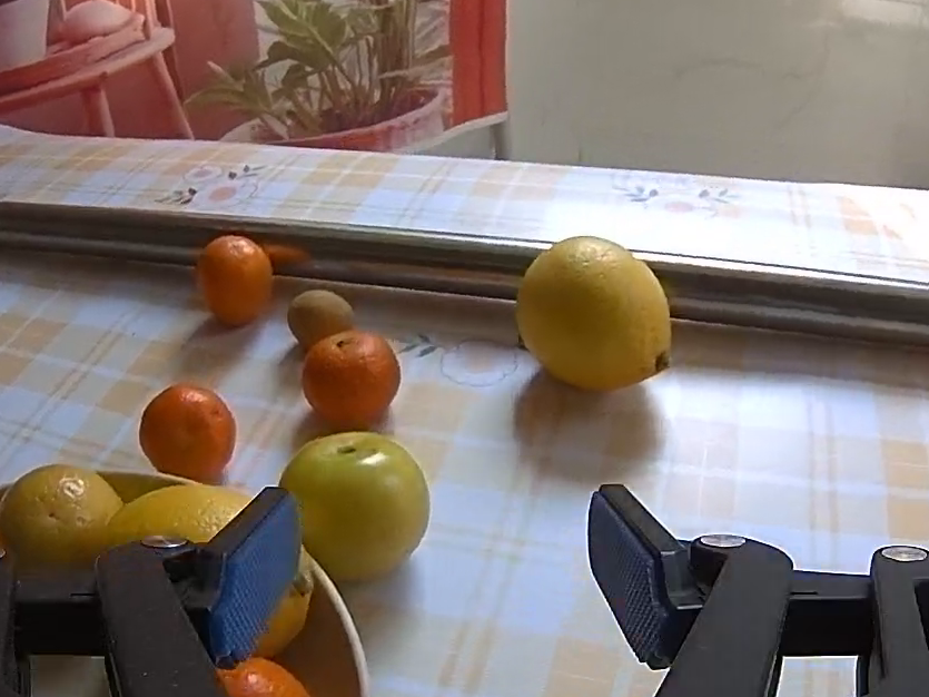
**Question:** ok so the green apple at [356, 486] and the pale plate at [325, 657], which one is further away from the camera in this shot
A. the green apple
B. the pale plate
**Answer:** A. the green apple

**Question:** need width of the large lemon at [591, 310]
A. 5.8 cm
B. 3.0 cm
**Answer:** A. 5.8 cm

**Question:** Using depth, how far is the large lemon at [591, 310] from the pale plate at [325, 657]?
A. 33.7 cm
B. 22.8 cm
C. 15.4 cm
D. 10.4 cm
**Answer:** C. 15.4 cm

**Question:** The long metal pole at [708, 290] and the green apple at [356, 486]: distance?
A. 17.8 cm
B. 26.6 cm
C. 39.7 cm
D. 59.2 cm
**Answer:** A. 17.8 cm

